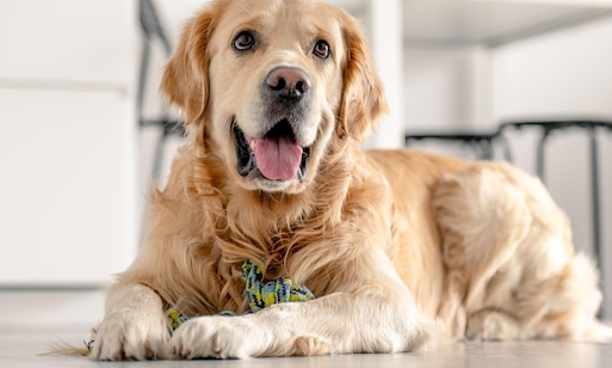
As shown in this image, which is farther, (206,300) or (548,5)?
(548,5)

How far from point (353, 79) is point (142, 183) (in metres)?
2.35

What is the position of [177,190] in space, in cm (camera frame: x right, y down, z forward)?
(-25, 1, 224)

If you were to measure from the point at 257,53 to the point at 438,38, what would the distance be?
114 inches

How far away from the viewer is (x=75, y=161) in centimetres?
341

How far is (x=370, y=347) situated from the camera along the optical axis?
2056 millimetres

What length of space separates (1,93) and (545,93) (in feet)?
9.16

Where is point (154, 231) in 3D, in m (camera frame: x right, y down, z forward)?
(-0.29, 0.09, 2.21)

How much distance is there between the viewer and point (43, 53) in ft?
11.1

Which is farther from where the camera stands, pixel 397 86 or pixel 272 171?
pixel 397 86

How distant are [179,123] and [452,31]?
7.70 ft

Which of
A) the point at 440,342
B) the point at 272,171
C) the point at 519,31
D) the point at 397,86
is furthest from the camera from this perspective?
the point at 519,31

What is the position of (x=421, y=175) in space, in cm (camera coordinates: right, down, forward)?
(28, -2, 273)

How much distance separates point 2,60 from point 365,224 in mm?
1585

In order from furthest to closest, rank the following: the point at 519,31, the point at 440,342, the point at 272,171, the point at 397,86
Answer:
1. the point at 519,31
2. the point at 397,86
3. the point at 440,342
4. the point at 272,171

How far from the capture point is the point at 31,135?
11.1 feet

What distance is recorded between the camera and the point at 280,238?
7.12ft

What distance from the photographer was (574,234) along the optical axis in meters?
5.20

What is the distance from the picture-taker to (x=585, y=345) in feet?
7.96

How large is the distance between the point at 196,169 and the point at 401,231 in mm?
525

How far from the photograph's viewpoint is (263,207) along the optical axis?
7.07 ft

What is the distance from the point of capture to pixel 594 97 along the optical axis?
17.2 ft

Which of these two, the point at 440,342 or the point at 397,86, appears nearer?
the point at 440,342
